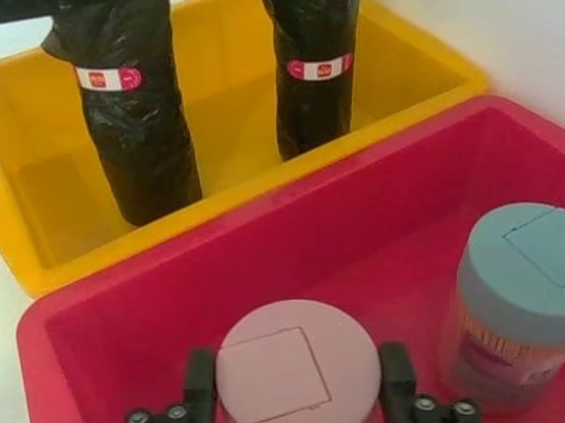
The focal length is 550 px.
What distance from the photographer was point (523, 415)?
0.730 ft

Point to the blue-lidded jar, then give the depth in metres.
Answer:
(532, 301), 0.170 metres

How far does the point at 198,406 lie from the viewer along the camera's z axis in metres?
0.150

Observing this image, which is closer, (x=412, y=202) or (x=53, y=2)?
(x=53, y=2)

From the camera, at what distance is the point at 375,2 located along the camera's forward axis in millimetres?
336

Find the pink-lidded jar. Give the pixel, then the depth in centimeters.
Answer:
(293, 401), 15.7 centimeters

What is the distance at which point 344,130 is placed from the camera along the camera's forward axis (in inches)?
12.21

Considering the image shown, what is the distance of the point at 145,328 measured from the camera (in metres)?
0.220

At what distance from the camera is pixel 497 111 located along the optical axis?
0.258m

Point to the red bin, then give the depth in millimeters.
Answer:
(400, 209), 270 millimeters

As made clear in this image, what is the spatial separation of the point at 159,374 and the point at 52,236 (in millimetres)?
116

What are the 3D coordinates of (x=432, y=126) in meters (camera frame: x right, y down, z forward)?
(0.068, -0.038, 0.253)

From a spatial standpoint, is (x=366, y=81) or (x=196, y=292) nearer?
(x=196, y=292)

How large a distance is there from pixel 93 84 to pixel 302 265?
123 mm

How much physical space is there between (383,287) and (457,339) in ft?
0.219

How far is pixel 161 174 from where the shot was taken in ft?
0.924

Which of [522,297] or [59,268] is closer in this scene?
[522,297]

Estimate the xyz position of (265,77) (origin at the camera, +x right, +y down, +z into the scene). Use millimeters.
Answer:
(-12, -94, 396)

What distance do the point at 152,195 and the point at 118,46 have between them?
0.082 meters

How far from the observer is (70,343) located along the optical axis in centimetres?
20.0
